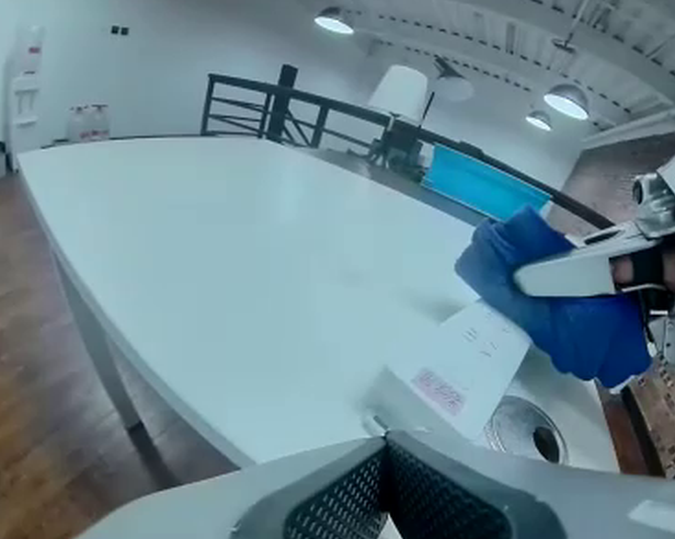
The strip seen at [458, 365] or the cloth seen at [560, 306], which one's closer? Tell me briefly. The nearer one is the strip.
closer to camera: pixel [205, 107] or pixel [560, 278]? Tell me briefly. The nearer one is pixel [560, 278].
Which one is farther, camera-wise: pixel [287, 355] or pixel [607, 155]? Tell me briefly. Pixel [607, 155] lies farther out.
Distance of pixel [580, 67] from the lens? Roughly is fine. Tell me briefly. Roughly 2.33 m.
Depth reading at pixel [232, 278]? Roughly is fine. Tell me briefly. I'd estimate 0.20 m.
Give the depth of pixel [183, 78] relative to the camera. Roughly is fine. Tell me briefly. That's 3.08 m.
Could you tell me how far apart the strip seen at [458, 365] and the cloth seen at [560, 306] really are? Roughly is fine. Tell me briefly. Looks like 0.10 m.
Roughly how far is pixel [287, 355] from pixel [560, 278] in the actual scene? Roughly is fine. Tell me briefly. ~0.18 m
